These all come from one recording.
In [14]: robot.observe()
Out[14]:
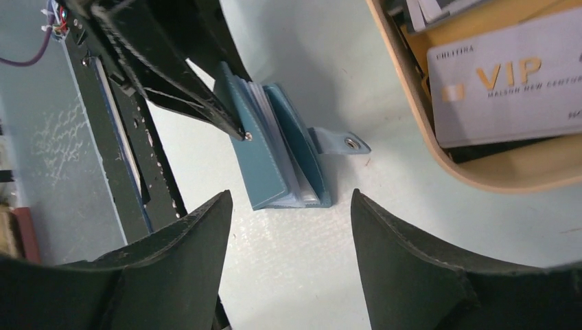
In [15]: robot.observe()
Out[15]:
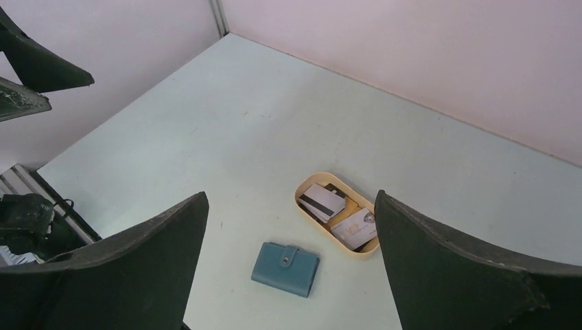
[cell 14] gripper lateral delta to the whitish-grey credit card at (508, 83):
right: 0.111 metres
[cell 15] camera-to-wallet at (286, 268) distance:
0.522 metres
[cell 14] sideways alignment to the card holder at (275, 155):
left: 0.011 metres
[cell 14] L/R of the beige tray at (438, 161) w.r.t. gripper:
right
